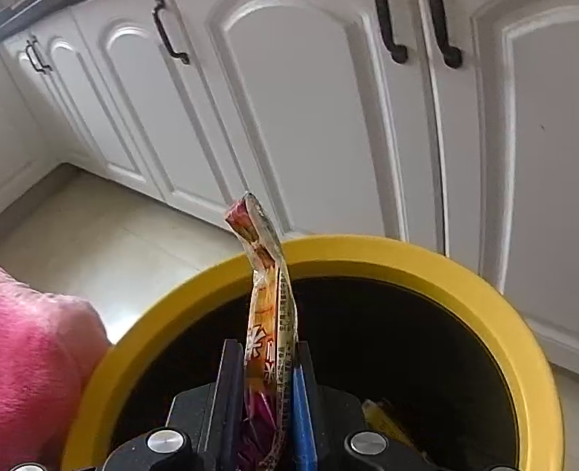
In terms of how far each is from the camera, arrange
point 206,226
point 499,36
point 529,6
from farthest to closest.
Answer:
point 206,226, point 499,36, point 529,6

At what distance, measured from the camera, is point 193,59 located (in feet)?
2.19

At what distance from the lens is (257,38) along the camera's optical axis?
0.56 meters

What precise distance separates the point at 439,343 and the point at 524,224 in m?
0.28

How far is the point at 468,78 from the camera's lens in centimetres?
40.0

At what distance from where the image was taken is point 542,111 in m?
0.37

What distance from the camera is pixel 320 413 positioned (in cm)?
9.2

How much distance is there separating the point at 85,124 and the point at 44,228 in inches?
20.21

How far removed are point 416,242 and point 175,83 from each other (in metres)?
0.49

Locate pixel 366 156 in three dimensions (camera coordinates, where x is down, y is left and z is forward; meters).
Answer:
(-0.104, -0.102, 0.578)

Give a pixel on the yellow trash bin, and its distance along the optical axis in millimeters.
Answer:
(523,336), 201 millimeters

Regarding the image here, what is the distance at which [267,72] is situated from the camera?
588mm

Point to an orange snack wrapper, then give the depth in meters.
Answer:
(269, 320), 0.118 meters

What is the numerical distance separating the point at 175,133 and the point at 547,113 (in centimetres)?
71.6

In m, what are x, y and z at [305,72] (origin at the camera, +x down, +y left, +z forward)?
(-0.208, -0.021, 0.545)

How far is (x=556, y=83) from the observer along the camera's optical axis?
336 mm

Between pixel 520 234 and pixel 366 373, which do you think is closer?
pixel 366 373

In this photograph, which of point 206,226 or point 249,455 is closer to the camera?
point 249,455

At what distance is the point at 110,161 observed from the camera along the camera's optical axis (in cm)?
130.5
